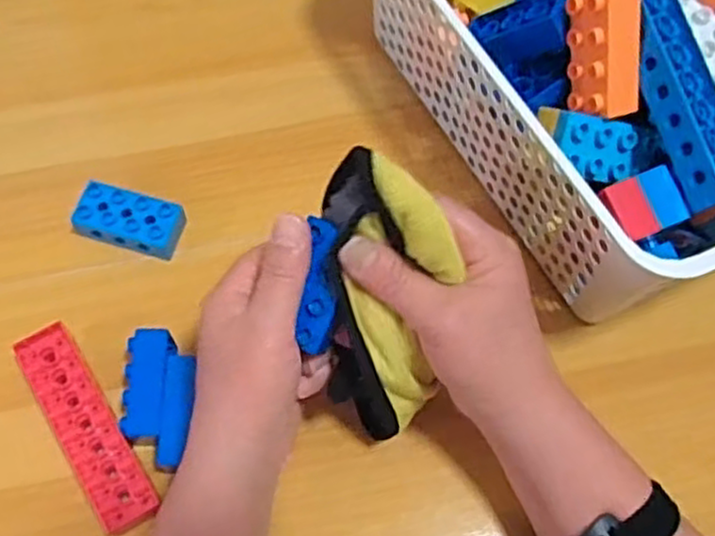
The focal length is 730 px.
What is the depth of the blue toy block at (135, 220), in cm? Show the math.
Edge pixels: (75, 204), (181, 234)
Real size ~ 7.0 cm
Apparent size = sqrt((181 - 75)**2 + (234 - 204)**2) = 110 px
Distance = focal length * real size / apparent size = 730 * 7.0 / 110 = 46.5 cm
